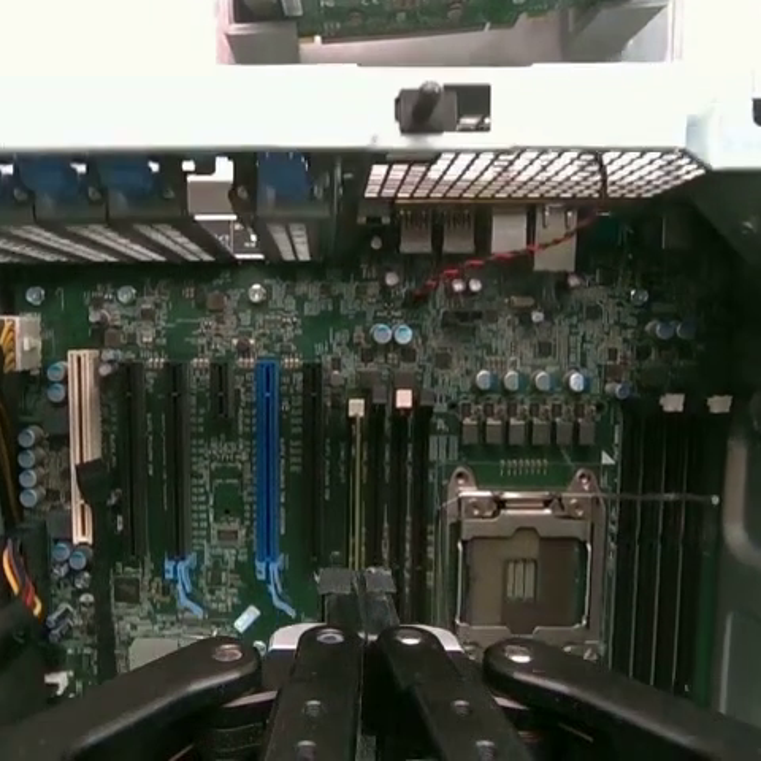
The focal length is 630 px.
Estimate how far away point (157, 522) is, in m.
0.29
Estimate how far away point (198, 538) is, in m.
0.29
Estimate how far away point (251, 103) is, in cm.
12.7
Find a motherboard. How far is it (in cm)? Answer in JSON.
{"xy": [294, 420], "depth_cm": 28.3}
